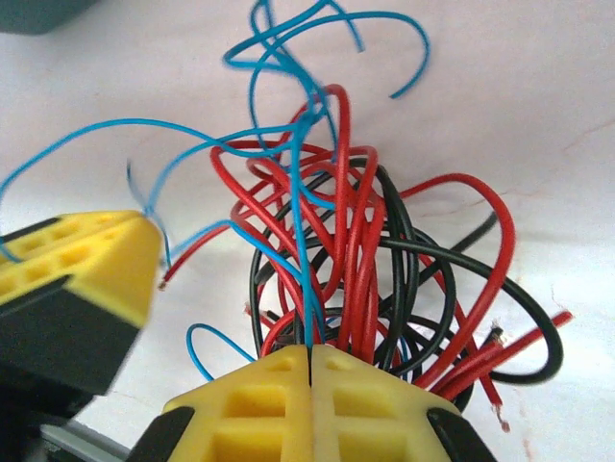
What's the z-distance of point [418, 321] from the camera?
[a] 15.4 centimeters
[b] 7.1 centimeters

[a]

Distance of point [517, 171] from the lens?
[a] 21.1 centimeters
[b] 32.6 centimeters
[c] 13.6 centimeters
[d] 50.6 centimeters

[c]

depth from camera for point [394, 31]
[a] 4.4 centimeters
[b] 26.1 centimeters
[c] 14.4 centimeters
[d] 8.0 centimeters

[c]

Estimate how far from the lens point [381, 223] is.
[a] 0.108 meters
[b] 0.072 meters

[a]

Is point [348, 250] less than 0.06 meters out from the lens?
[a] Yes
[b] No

[b]

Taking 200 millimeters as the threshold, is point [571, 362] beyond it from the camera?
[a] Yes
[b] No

[b]

